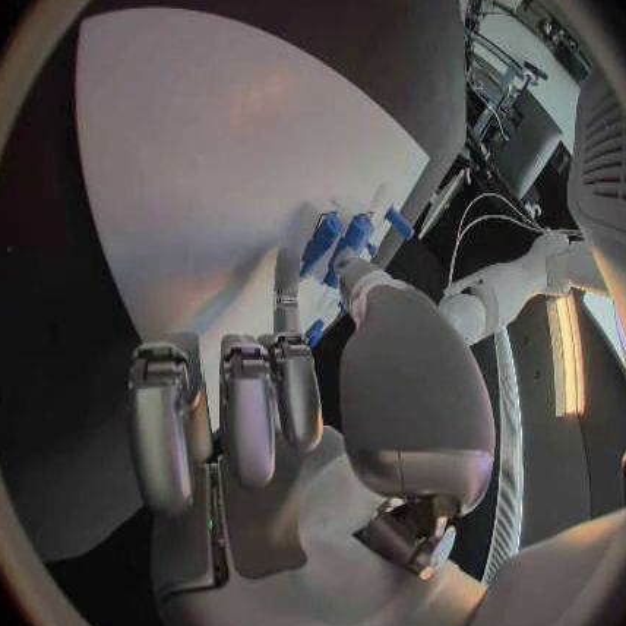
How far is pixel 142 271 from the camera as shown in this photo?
63 millimetres

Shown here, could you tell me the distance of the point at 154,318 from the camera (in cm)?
8.1

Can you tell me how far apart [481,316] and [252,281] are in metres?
0.392

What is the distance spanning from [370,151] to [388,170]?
0.057 meters

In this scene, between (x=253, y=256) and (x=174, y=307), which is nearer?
(x=174, y=307)

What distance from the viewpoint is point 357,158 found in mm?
130

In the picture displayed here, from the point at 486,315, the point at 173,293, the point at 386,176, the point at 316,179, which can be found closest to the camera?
the point at 173,293

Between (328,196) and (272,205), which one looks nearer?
(272,205)

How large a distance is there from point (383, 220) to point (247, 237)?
22.3 cm

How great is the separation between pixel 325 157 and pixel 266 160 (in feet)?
0.142

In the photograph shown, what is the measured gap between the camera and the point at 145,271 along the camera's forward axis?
65 millimetres

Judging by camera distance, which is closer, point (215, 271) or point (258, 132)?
point (258, 132)

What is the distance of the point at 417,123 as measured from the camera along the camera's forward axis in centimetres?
15.7

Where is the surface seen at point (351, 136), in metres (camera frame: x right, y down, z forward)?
(0.025, -0.093, 0.109)

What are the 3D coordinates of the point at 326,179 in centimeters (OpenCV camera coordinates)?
(0.9, -7.2, 12.0)

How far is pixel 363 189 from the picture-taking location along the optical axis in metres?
0.167

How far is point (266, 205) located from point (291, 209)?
0.022 metres

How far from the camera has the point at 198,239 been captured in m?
0.079

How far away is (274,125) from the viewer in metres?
0.070

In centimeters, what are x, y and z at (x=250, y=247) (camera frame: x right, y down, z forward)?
(-3.6, -3.0, 11.0)

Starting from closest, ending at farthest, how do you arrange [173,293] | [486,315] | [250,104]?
[250,104] → [173,293] → [486,315]

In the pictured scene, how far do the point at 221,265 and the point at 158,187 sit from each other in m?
0.050

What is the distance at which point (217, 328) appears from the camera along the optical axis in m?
0.130
